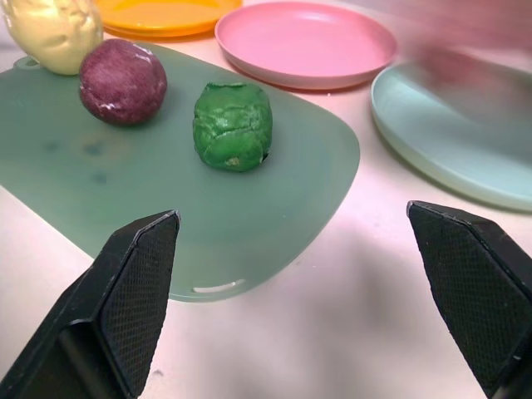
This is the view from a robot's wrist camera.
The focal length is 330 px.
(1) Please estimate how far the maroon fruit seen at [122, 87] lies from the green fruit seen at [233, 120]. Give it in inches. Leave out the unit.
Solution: 3.4
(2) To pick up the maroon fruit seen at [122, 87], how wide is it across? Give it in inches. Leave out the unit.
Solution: 2.2
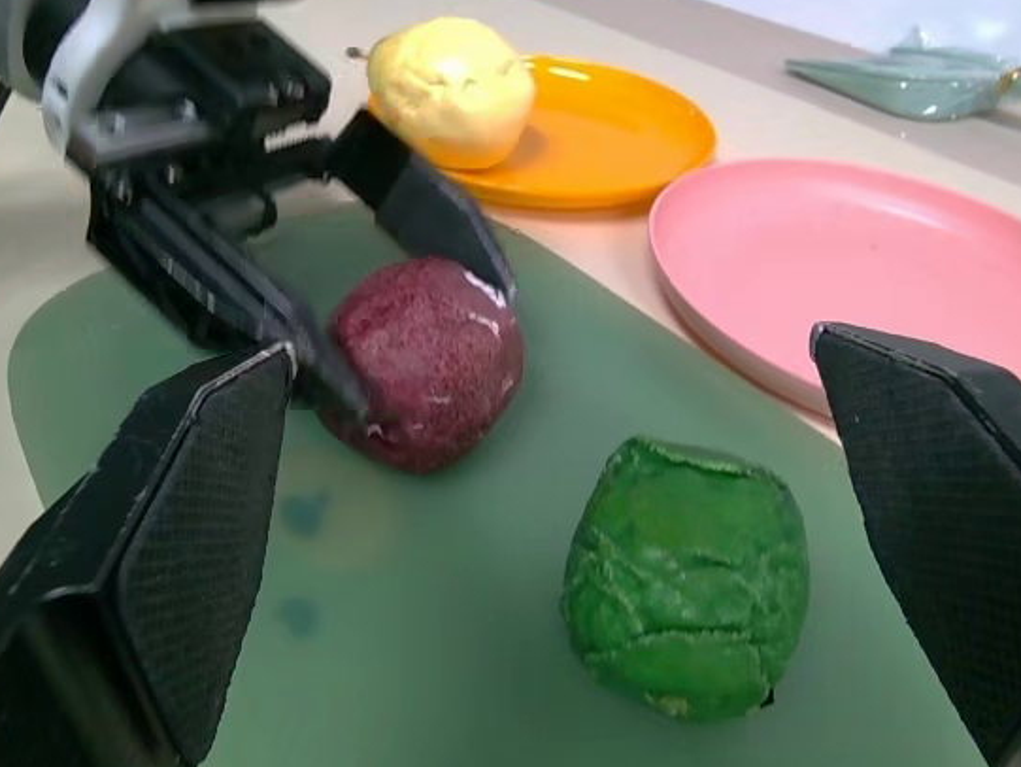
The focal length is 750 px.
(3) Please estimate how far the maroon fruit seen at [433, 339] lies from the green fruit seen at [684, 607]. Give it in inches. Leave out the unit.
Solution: 3.5
